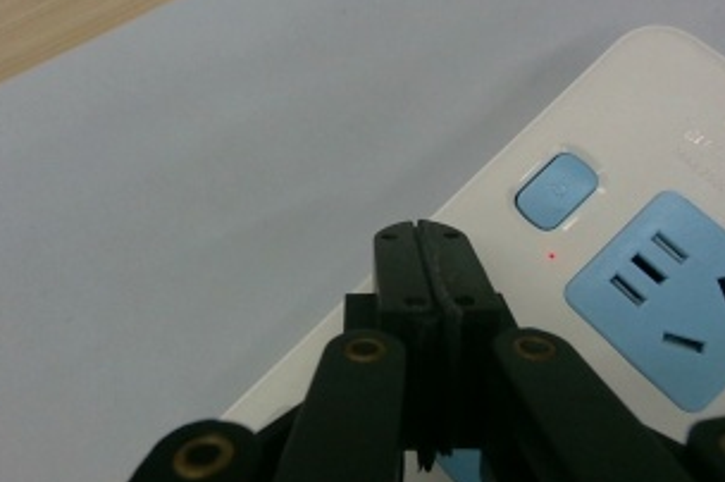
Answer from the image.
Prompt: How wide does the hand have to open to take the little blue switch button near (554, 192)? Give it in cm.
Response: I'd put it at 1.1 centimeters.

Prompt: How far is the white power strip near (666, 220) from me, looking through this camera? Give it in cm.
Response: Approximately 10.9 centimeters.

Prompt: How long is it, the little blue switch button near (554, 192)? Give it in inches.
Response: 0.7 inches.

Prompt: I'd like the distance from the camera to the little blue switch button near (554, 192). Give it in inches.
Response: Roughly 4.5 inches from the viewpoint.

